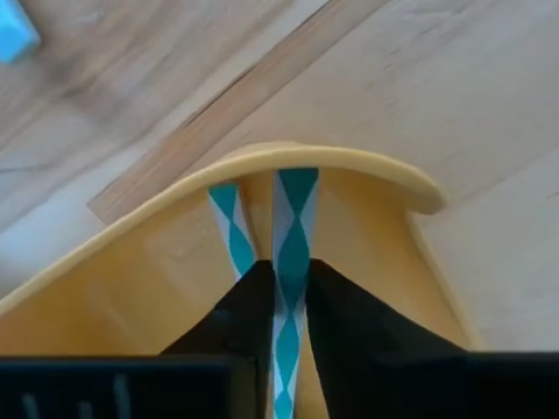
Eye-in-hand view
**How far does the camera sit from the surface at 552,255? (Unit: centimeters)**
14.9 centimeters from the camera.

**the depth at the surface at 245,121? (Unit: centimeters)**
Roughly 12.8 centimeters from the viewpoint.

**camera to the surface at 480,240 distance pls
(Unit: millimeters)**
Estimated at 147 millimeters.

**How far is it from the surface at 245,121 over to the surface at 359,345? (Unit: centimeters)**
Around 8.6 centimeters, point to point.

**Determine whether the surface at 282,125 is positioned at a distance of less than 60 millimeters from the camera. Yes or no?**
No.

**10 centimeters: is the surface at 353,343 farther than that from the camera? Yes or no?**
No.

